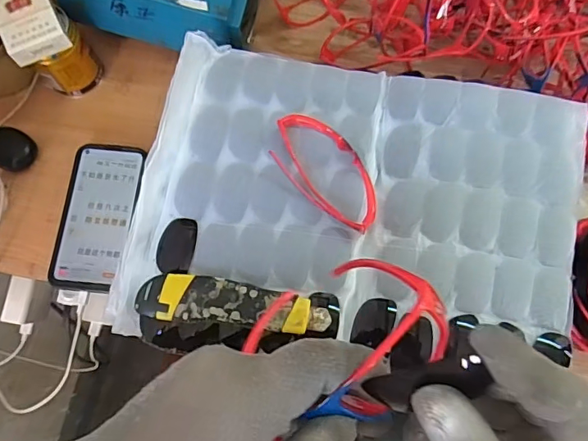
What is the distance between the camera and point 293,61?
49.0 centimetres

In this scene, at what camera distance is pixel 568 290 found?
1.350ft

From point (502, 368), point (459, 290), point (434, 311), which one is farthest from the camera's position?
point (459, 290)

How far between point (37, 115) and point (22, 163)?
0.208 feet

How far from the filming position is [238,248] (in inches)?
16.98

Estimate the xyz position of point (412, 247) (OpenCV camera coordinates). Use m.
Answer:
(0.106, 0.025, 0.426)

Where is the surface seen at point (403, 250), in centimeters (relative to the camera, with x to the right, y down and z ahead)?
(9.9, 2.7, 42.5)

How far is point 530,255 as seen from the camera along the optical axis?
42.3cm

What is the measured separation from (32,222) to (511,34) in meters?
0.570

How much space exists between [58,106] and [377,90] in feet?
1.257

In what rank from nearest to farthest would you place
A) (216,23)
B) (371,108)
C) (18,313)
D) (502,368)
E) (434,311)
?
(502,368)
(434,311)
(371,108)
(216,23)
(18,313)

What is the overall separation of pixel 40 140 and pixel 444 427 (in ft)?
1.838

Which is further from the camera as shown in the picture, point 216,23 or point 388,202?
point 216,23

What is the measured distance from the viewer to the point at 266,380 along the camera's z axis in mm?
186

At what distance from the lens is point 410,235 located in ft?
1.405

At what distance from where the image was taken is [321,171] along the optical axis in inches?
17.58

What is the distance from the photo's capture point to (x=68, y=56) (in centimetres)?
52.6

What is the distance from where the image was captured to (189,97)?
461 millimetres

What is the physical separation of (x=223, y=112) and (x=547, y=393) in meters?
0.374

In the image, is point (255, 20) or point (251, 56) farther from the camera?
point (255, 20)

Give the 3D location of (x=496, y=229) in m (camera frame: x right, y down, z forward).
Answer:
(0.183, 0.009, 0.426)

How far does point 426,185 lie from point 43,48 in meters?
0.403
